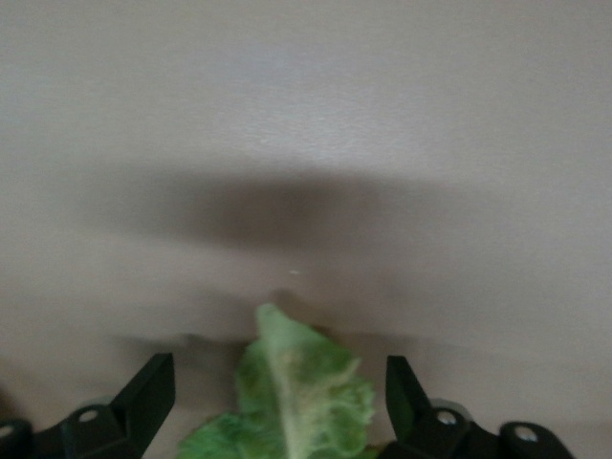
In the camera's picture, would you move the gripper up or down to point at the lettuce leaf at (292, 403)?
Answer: Looks like down.
